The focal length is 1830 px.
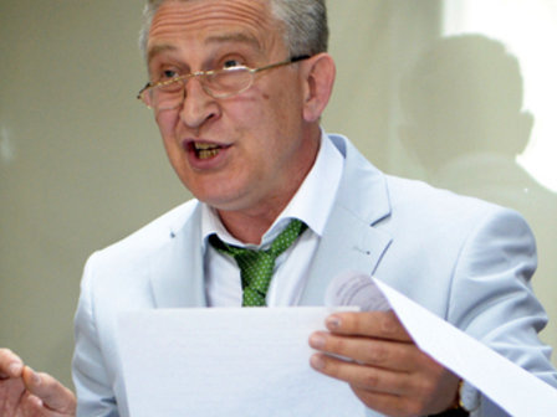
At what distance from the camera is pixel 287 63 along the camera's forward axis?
293cm

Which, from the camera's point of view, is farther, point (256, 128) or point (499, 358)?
point (256, 128)

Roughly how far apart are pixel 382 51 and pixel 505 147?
457mm

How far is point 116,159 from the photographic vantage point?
5.42 metres

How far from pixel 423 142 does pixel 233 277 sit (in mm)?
2227

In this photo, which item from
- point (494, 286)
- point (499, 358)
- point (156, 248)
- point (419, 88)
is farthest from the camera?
point (419, 88)

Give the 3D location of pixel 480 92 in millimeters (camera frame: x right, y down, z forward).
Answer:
(576, -331, 5201)

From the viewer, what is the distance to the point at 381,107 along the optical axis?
17.4ft

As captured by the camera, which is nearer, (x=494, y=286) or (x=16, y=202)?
(x=494, y=286)

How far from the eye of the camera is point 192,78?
110 inches

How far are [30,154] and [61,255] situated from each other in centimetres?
31

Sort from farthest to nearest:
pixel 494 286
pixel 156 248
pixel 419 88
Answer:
pixel 419 88
pixel 156 248
pixel 494 286

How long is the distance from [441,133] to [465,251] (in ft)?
8.17

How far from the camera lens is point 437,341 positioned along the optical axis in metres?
1.76

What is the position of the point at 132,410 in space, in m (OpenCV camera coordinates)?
(-0.16, 0.22, 2.01)

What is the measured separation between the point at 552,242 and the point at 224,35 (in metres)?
2.59

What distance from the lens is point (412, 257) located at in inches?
113

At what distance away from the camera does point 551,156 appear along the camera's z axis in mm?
5172

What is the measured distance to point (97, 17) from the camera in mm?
5401

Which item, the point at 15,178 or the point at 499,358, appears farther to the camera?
the point at 15,178

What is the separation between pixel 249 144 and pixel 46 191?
2.66m

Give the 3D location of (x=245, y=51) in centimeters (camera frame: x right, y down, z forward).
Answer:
(-5, -24, 283)

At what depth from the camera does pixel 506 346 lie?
95.7 inches
